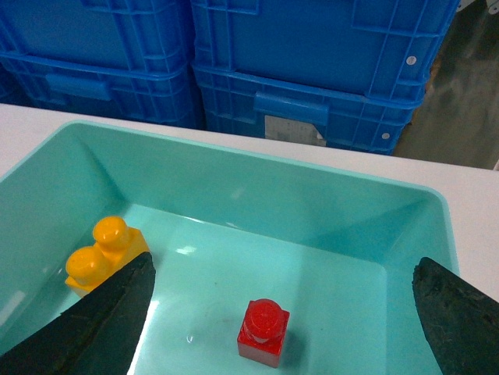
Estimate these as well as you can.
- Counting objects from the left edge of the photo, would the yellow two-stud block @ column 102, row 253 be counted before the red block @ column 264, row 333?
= yes
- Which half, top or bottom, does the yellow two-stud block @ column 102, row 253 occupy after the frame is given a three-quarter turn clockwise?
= bottom
